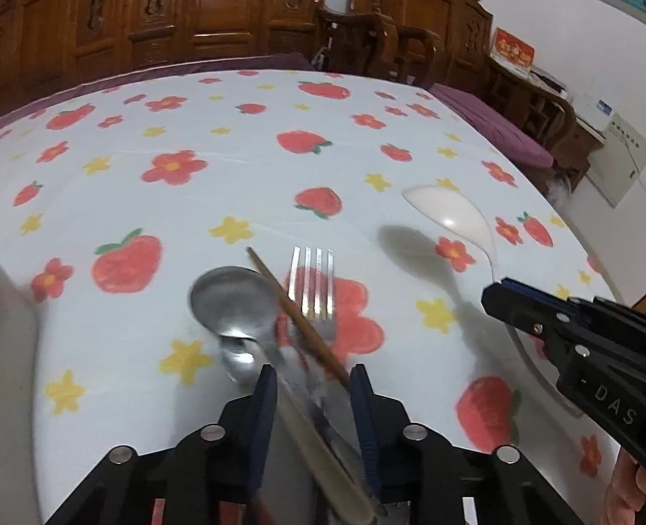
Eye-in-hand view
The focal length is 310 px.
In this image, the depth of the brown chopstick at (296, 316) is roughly 0.163m.
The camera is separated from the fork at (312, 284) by 0.182m.
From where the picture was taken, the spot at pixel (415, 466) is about 0.065m away.
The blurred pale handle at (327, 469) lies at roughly 0.109m from the camera.
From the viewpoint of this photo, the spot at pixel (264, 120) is 0.315m away.
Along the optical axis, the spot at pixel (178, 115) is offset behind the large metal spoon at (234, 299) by 0.158m.
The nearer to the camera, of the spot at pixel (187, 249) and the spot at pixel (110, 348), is the spot at pixel (110, 348).
